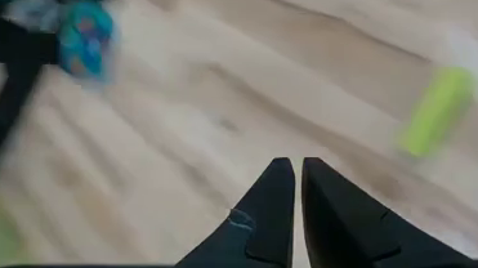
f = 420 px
Tell me how wide the yellow-green block located at (449, 95) is.
Answer: approximately 3.2 cm
Looking at this picture, how long is the yellow-green block located at (449, 95)?
Answer: approximately 7.8 cm
What's the depth of the yellow-green block located at (449, 95) in this frame?
Answer: approximately 33.0 cm
